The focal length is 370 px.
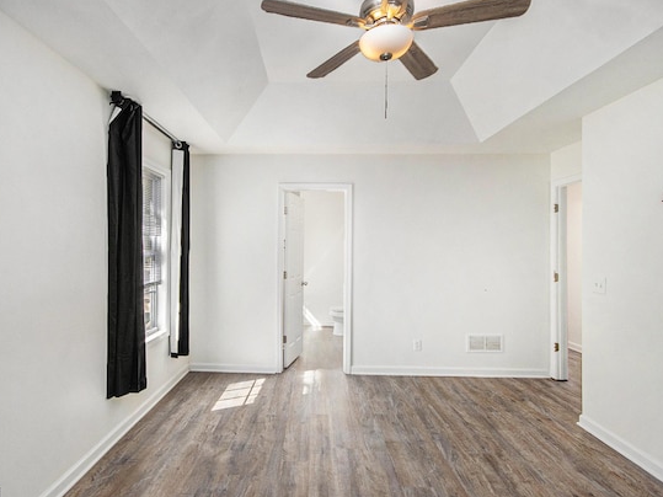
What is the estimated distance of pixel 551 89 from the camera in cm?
247

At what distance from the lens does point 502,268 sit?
13.4 ft

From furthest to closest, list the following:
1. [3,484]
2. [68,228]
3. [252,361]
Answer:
[252,361] > [68,228] > [3,484]

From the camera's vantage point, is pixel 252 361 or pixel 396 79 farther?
pixel 252 361

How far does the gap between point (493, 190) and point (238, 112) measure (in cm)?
279

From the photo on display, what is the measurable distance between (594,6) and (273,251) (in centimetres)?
313

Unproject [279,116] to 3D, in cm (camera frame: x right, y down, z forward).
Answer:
(-49, -123, 342)

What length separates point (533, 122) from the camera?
303 cm

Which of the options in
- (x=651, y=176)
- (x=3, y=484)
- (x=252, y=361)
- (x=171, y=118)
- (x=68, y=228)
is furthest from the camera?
(x=252, y=361)

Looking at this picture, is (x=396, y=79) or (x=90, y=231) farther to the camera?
(x=396, y=79)

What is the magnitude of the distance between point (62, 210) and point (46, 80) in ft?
2.23

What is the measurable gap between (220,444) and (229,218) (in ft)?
7.49

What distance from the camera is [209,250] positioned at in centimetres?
400

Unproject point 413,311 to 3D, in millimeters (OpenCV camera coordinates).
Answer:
(900, 698, 4086)

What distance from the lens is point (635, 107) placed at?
8.19ft

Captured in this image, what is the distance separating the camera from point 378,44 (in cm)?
171

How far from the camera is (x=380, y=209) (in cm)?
408

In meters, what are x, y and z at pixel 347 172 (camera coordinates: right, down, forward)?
(0.17, -0.83, 4.05)

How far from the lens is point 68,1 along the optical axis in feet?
4.94

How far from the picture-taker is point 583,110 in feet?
9.11

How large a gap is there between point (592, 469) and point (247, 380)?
113 inches

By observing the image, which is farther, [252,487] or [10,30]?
[252,487]

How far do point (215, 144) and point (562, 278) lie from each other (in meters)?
3.85
